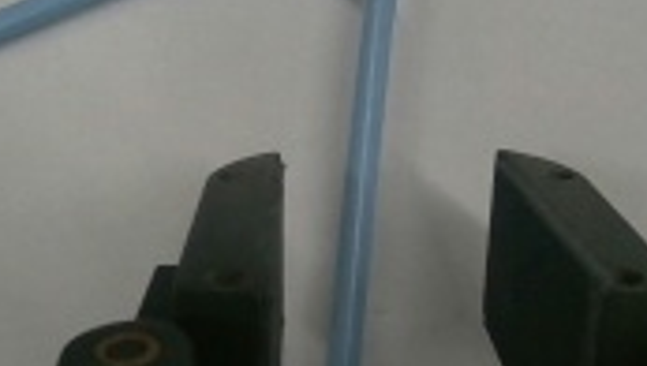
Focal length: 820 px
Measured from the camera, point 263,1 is 5in away.
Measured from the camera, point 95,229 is 5in away.
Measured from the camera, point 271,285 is 3in away.
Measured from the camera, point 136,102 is 5in away.
